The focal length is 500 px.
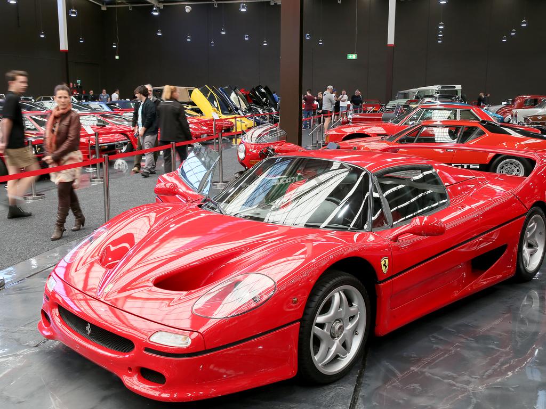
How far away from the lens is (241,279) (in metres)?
2.33

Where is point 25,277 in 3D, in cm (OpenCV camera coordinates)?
(-208, 61, 418)

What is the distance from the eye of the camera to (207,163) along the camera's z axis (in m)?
4.34

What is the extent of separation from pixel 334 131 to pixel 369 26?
84.0ft

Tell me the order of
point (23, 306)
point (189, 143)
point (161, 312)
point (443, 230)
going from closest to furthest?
1. point (161, 312)
2. point (443, 230)
3. point (23, 306)
4. point (189, 143)

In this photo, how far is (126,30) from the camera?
124 feet

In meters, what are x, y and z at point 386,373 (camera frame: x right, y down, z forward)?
(0.62, 0.93, 2.72)

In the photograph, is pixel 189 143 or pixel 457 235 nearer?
pixel 457 235

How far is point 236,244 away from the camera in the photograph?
8.62 ft

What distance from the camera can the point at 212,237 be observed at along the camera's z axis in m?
2.73

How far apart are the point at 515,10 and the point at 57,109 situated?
3428 cm

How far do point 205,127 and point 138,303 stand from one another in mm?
12649

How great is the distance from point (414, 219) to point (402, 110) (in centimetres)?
1397

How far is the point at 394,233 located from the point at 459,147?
5.40m

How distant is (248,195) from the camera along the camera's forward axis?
3291 millimetres

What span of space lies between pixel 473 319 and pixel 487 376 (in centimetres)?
80

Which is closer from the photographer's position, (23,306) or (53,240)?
(23,306)

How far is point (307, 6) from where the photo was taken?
34406mm

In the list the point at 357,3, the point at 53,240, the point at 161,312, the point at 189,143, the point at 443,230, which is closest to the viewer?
the point at 161,312

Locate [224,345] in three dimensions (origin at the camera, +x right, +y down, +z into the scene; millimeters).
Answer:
(-204, 598, 2102)

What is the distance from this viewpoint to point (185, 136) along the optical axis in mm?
8086

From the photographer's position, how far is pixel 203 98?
15.8 meters

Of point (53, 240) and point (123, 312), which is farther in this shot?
point (53, 240)
